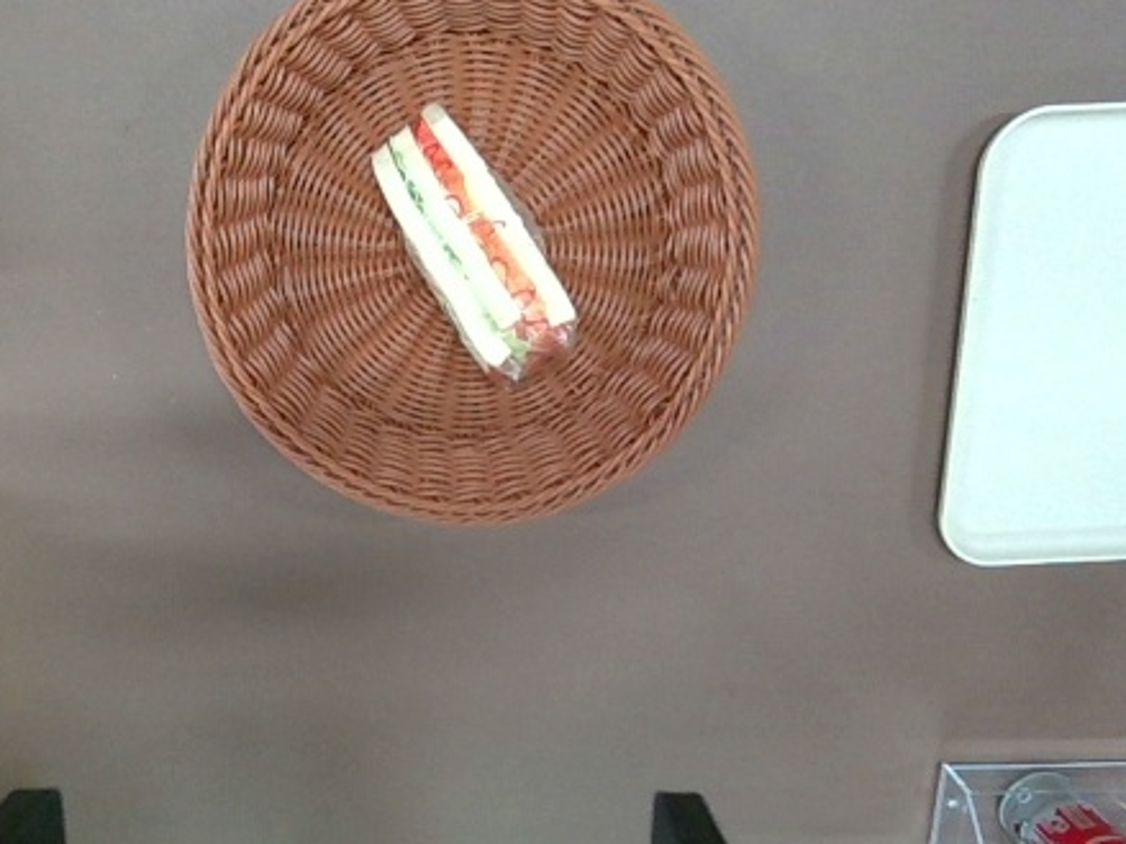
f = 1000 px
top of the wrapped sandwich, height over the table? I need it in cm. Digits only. 12.5
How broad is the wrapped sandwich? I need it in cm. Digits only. 5.5
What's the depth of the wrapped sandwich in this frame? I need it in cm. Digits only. 47.0
